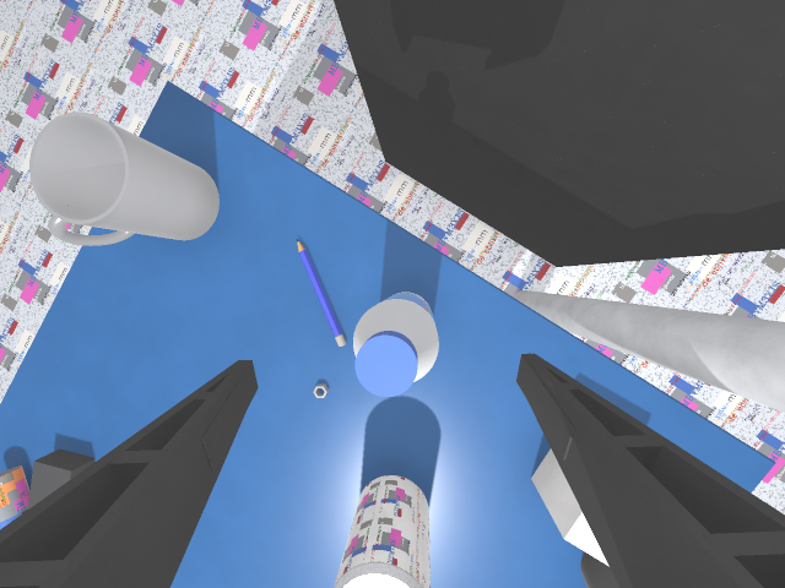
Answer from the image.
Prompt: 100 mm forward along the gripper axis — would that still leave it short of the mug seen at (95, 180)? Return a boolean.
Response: True

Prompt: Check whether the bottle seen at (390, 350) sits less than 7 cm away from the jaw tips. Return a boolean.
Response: True

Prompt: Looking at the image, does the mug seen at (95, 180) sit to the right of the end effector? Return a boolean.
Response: False

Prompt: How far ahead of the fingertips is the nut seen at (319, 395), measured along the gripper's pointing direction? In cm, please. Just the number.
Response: 16.9

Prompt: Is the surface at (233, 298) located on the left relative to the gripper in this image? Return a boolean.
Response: True

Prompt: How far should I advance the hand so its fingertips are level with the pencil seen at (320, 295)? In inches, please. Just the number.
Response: 8.0

